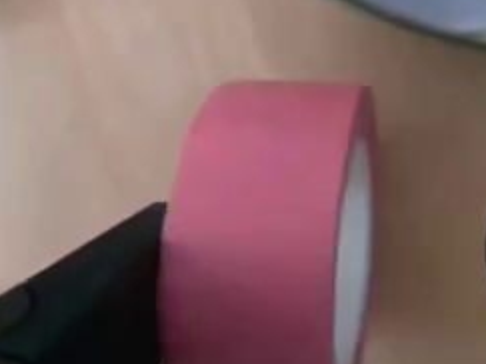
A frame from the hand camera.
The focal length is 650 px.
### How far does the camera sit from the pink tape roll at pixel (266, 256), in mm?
88 mm

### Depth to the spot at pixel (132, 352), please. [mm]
86 mm

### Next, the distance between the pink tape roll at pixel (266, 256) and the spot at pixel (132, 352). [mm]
21 mm

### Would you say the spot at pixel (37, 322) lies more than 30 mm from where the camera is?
Yes

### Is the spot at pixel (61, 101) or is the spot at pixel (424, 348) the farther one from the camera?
The spot at pixel (61, 101)

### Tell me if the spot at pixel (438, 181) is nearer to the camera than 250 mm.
Yes

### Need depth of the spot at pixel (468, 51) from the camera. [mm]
135 mm

